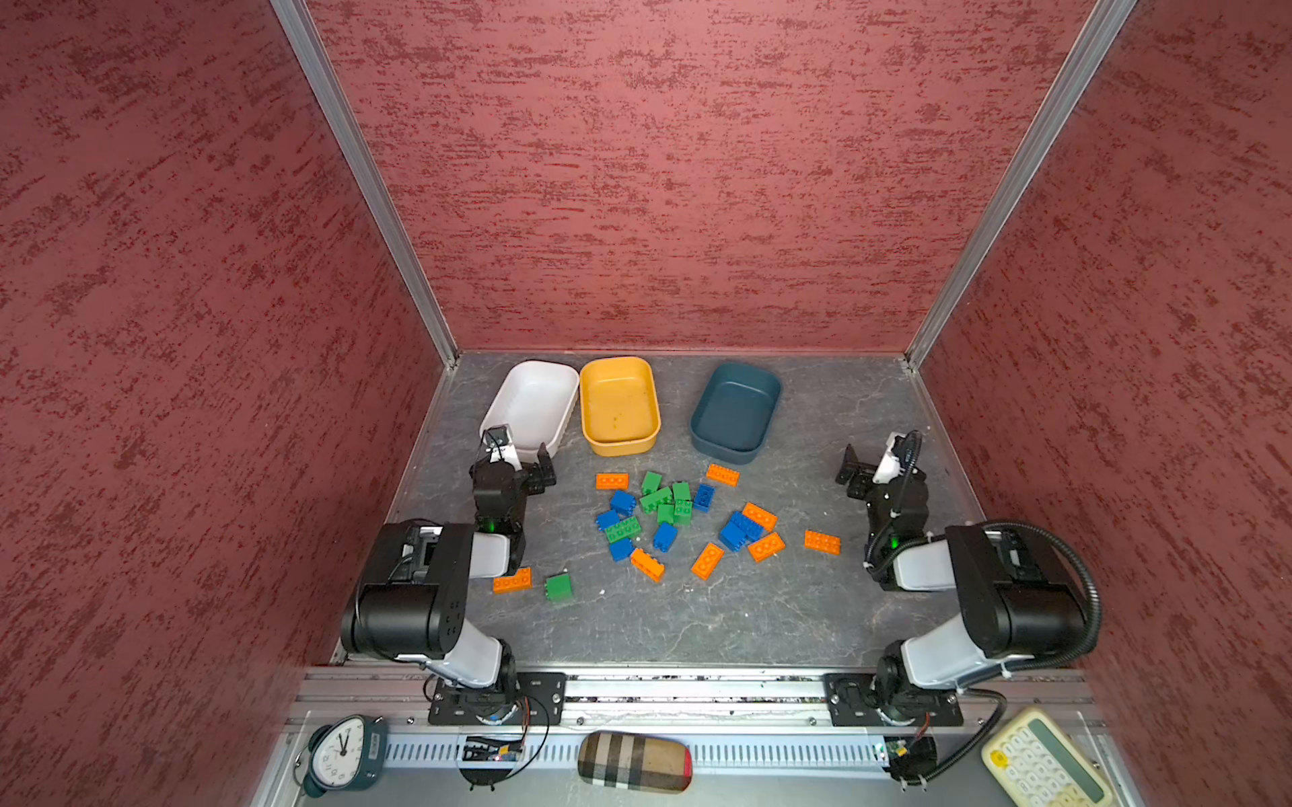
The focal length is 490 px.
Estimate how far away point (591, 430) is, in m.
1.088
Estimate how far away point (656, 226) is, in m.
0.991
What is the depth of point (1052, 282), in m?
0.846
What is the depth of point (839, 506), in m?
0.978
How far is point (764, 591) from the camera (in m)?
0.866
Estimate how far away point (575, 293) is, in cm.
112.6
